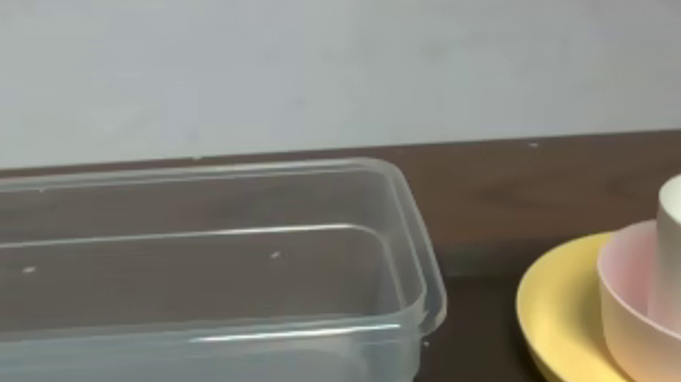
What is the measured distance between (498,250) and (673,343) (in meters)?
0.166

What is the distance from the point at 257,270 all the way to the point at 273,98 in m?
0.259

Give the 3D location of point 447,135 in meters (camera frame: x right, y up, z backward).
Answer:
(0.090, 0.045, -0.621)

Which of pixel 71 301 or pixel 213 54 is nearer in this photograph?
pixel 71 301

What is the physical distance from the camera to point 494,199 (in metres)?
0.529

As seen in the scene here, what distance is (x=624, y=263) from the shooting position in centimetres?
36.6

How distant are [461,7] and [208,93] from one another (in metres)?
0.208

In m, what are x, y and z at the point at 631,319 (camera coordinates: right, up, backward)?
(0.130, -0.058, -0.321)

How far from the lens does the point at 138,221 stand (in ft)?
1.124

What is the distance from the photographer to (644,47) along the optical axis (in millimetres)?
605

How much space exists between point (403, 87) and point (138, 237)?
1.024ft

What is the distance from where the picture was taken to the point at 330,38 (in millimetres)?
578

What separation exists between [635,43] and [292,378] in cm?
47.9

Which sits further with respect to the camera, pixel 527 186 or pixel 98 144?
pixel 98 144

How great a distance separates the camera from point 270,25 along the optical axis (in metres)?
0.569

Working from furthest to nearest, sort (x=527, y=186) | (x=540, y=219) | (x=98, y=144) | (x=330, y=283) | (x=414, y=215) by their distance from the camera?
(x=98, y=144) > (x=527, y=186) > (x=540, y=219) > (x=330, y=283) > (x=414, y=215)

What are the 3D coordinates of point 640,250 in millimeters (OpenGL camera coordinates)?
(152, -31, -370)

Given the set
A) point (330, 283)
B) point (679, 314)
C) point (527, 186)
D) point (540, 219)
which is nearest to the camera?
point (679, 314)

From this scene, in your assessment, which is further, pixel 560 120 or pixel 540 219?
pixel 560 120

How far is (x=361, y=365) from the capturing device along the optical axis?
0.776ft

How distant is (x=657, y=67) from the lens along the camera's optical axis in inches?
24.15

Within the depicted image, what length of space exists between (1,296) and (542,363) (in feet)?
0.900

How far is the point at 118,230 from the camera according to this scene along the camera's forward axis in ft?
1.128
